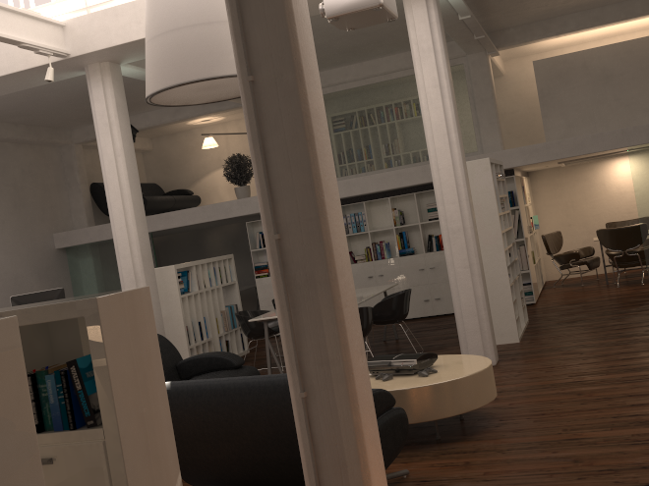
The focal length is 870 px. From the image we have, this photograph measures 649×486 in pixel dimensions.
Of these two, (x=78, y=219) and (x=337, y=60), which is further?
(x=78, y=219)

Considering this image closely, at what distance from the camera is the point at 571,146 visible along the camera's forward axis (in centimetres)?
1600

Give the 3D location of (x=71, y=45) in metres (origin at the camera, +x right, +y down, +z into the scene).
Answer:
(-3.48, -2.72, 11.83)

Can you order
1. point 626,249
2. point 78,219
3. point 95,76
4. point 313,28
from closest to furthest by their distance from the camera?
point 95,76 → point 313,28 → point 626,249 → point 78,219

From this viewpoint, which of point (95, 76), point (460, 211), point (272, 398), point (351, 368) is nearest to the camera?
point (351, 368)

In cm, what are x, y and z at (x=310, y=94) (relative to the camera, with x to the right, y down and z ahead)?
(-9, -88, 516)

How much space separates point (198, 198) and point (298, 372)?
18175mm

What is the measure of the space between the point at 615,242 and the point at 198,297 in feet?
27.7

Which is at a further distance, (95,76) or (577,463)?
(95,76)

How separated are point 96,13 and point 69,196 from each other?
9120 millimetres

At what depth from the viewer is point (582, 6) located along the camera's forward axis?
16.2 metres

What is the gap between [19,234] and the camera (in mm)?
18104

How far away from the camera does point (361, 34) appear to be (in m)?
15.3

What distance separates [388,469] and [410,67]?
11768 mm

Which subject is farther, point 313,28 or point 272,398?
point 313,28

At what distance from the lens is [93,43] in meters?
11.7

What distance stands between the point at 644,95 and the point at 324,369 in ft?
45.2

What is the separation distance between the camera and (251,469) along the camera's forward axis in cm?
624

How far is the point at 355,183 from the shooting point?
56.4 ft

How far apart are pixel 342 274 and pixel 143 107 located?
14.4m

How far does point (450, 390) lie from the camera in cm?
775

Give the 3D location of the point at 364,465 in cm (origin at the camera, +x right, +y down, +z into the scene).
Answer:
(23, 131, 512)

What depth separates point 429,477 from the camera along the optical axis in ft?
22.6
